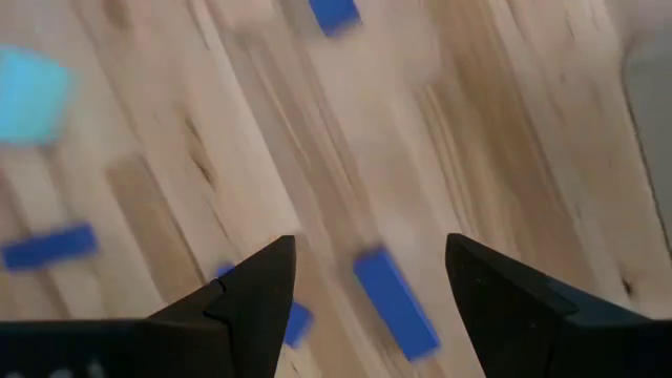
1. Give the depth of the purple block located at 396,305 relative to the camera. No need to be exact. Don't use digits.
twenty-three centimetres
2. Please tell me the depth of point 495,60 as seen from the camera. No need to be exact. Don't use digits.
twenty-one centimetres
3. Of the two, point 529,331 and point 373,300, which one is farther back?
point 373,300
